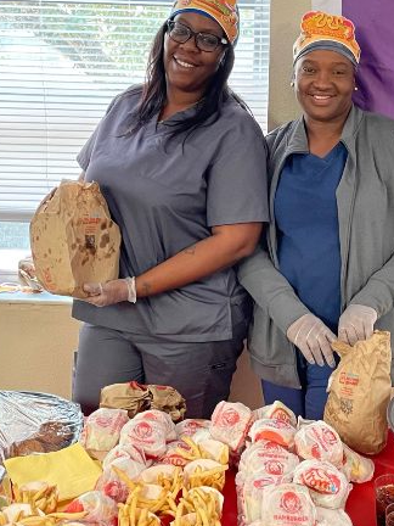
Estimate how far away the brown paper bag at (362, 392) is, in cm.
135.7
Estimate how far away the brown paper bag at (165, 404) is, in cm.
143.5
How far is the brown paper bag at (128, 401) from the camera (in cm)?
139.8
